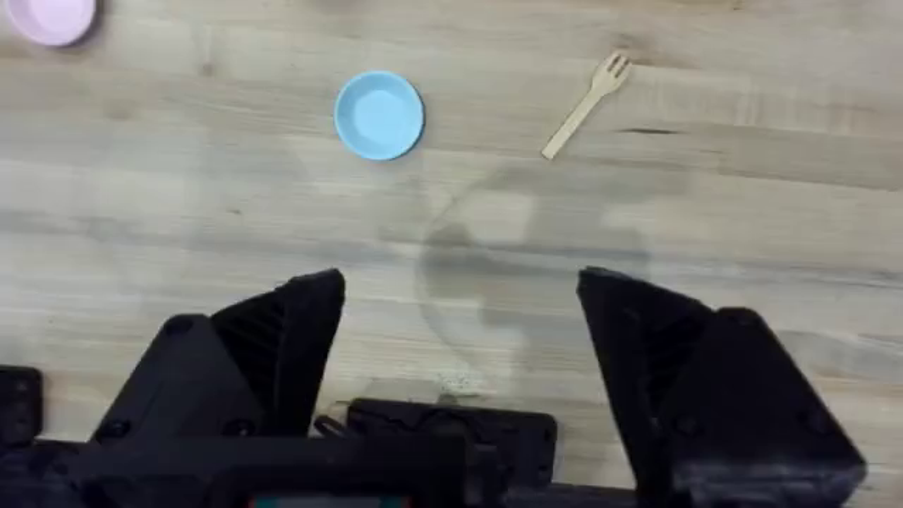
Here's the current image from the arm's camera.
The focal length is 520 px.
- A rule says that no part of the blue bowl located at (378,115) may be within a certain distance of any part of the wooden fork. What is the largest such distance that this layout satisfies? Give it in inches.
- 4 in.
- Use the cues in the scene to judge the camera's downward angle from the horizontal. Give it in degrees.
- 83 deg.
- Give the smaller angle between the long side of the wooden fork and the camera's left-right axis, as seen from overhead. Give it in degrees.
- 48 deg.
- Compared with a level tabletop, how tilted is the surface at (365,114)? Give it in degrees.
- 1 deg.
